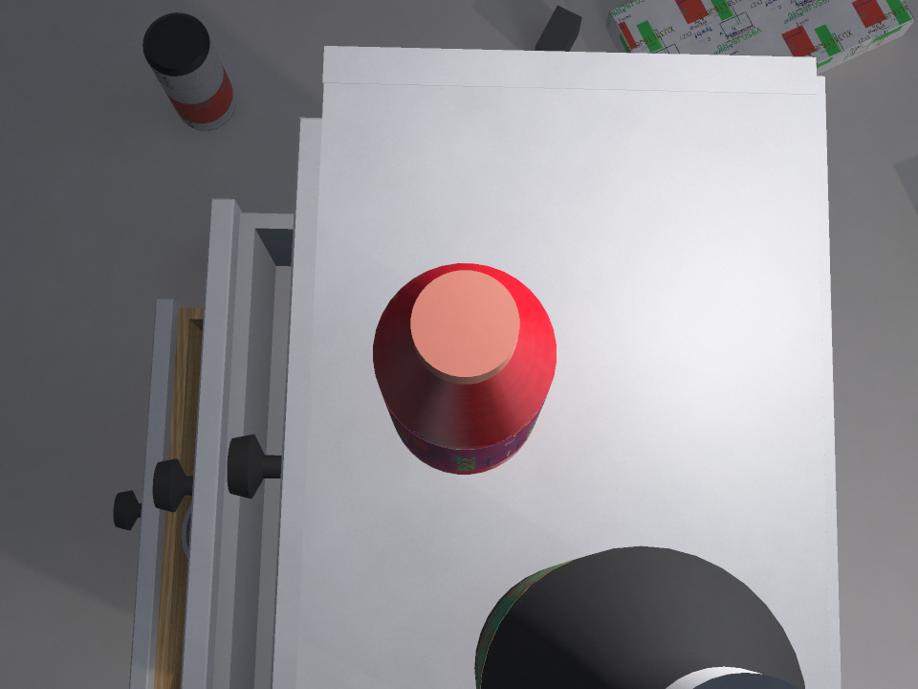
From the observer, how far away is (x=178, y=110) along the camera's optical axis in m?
1.14

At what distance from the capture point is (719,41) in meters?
1.15

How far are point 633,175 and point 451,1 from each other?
716 mm

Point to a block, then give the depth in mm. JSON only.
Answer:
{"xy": [559, 32], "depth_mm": 1155}

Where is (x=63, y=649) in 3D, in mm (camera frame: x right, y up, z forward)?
(-324, -249, 1096)

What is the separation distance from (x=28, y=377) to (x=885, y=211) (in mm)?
751

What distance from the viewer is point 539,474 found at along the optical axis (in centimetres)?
50.8

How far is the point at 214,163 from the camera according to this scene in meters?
1.17

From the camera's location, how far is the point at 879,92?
3.881 ft

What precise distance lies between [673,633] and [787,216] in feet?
0.95

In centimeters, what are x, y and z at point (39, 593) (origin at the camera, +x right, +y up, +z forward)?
(-34.6, -20.6, 110.4)

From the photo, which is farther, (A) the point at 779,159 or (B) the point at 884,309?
(B) the point at 884,309

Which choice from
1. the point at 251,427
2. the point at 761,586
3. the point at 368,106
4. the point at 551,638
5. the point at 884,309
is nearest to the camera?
the point at 551,638

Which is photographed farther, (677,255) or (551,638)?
(677,255)

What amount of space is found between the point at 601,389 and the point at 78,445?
0.72m

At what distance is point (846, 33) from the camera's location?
3.791 ft

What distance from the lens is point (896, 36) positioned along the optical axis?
1185mm

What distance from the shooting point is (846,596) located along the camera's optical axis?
110.2 cm
